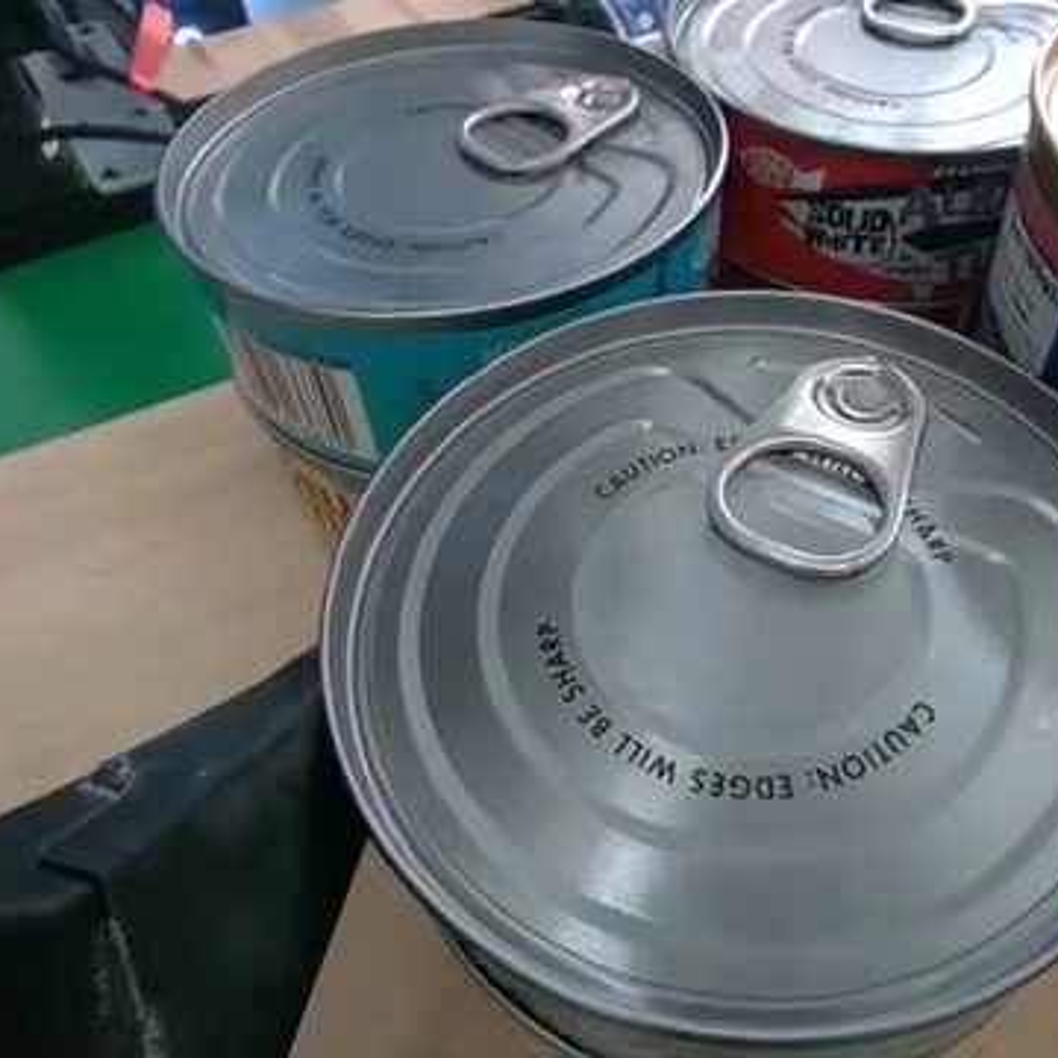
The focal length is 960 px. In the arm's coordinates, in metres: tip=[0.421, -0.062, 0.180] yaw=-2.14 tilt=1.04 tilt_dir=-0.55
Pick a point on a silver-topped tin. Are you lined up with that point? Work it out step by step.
Silver-topped tin: pixel (765, 662)
Where the gripper would land if lowered vertically: (766, 693)
Error right in the picture ≈ -0.002 m
Error up in the picture ≈ -0.010 m (measured in the arm's xy plane; from this camera angle, the point appears above the landing spot)
Picture right, in the arm's axes = (cos(yaw), sin(yaw)) = (cos(-2.14), sin(-2.14)) = (-0.539, -0.842)
Picture up, in the arm's axes = (-sin(yaw), cos(yaw)) = (0.842, -0.539)
Move = error right × picture right + error up × picture up = -0.002 × (-0.539, -0.842) + (-0.010) × (0.842, -0.539) = (-0.007, 0.007) m
Target = tip + move = (0.421, -0.062) + (-0.007, 0.007) = (0.414, -0.055) m
Distance to move = √((-0.007)² + 0.007²) = 0.010 m
Lined up (within 0.02 m)? 0.010 < 0.02, so yes
